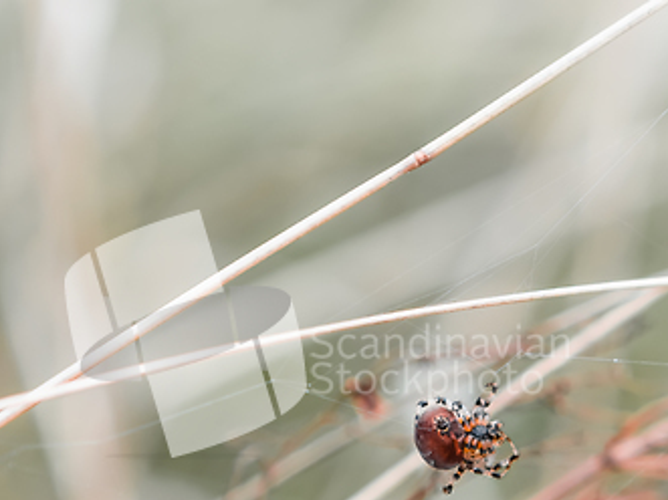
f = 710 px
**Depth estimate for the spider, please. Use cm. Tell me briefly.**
11.2 cm.

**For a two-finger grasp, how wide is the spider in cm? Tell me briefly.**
That'd be about 1.7 cm.

